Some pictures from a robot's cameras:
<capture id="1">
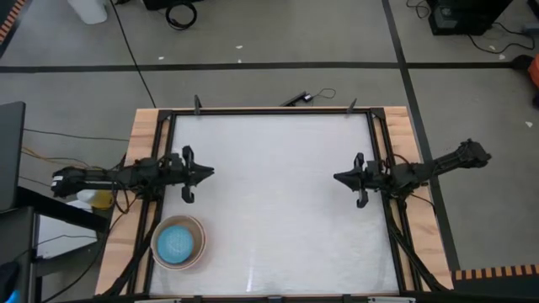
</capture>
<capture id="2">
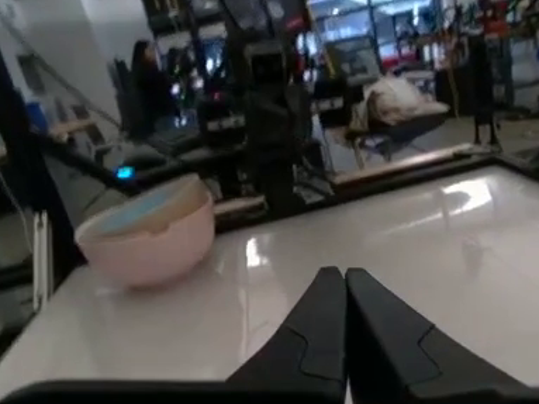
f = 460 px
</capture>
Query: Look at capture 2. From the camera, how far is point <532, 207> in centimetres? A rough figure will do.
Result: 56 centimeters
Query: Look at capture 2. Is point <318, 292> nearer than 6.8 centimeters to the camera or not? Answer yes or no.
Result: No
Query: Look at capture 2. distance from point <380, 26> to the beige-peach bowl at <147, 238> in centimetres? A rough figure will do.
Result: 452 centimeters
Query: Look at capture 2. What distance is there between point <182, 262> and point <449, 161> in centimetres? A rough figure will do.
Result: 51 centimeters
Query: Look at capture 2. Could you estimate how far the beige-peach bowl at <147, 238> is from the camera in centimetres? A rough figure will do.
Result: 55 centimeters
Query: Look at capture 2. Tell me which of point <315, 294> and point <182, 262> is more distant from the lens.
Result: Point <182, 262>
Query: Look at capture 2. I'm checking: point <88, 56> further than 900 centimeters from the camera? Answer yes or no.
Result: No
